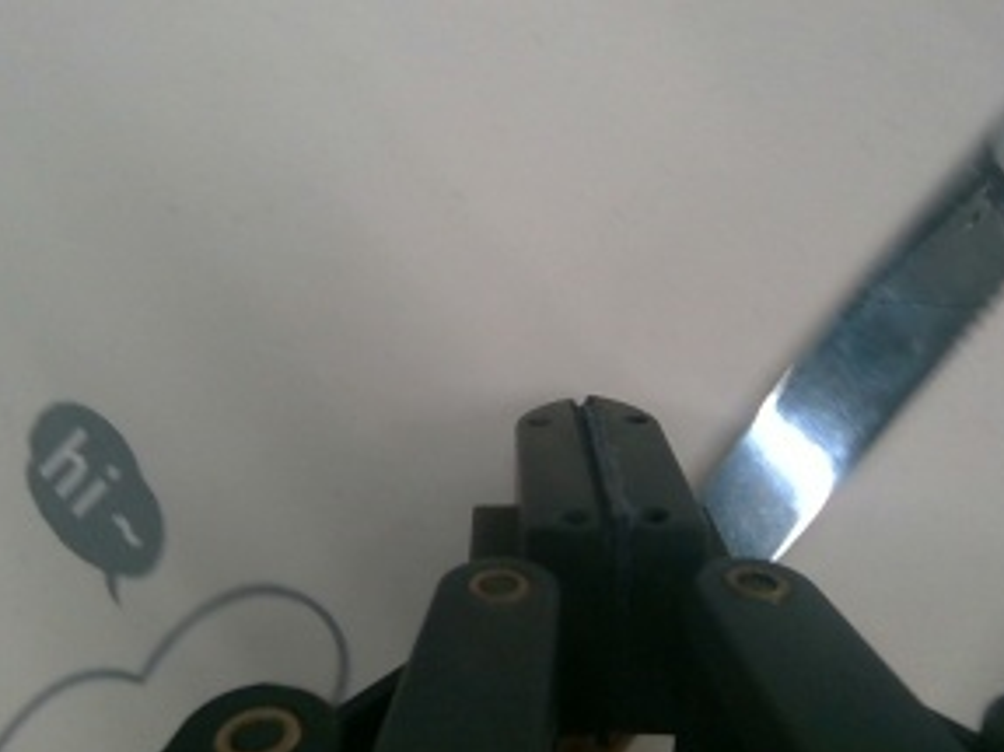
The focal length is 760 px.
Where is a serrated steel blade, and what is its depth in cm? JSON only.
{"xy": [925, 299], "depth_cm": 10.8}
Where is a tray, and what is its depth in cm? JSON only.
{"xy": [204, 211], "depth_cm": 12.3}
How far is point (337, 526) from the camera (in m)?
0.117
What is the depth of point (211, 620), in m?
0.118
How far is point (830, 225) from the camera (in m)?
0.110
